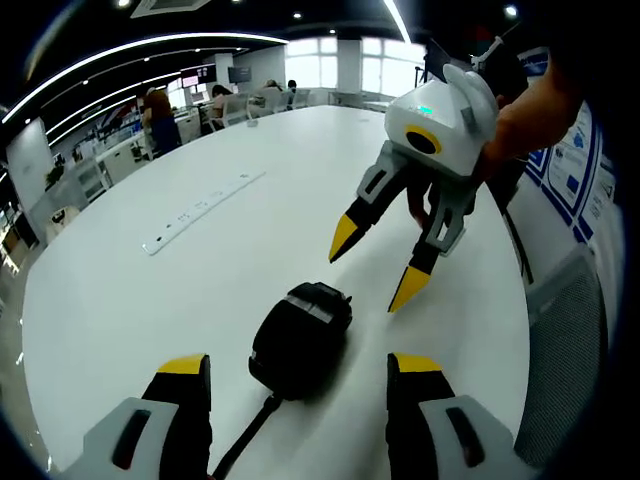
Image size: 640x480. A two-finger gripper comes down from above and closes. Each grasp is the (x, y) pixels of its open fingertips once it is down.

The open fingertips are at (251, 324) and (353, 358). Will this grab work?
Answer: Yes

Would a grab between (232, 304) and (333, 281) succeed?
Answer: No

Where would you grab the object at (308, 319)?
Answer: [[282, 293], [333, 390]]

